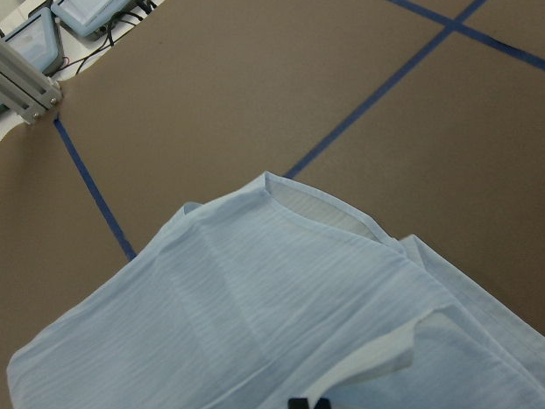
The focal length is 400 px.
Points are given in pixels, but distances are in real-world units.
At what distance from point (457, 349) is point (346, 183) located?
160 mm

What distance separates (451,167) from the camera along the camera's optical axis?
0.334 meters

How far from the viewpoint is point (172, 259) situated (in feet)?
1.268

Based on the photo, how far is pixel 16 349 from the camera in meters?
0.418

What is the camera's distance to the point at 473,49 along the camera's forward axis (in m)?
0.379

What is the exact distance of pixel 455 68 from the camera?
1.236 feet

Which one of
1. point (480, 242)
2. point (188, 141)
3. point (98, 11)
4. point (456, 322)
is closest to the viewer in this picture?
point (456, 322)

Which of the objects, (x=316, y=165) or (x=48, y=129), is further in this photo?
(x=48, y=129)

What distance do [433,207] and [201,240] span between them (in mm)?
207

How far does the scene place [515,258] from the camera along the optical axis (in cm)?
28.6

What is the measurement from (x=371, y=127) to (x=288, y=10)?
0.726 ft

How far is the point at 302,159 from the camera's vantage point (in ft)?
1.287

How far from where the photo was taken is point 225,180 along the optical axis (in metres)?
0.416

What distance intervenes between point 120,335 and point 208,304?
9.0 cm

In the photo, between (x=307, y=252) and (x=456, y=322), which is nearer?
(x=456, y=322)

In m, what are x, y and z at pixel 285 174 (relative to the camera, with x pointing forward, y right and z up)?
(0.392, 0.012, 0.029)

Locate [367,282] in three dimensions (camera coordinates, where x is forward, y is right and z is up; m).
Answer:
(0.312, 0.073, -0.060)

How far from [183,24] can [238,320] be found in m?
0.437

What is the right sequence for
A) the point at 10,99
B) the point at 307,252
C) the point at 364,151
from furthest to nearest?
the point at 10,99, the point at 364,151, the point at 307,252

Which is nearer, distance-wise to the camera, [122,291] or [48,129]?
[122,291]

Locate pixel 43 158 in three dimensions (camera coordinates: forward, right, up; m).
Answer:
(0.551, -0.311, 0.062)

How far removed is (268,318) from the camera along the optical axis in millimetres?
329

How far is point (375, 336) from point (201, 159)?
10.14 inches
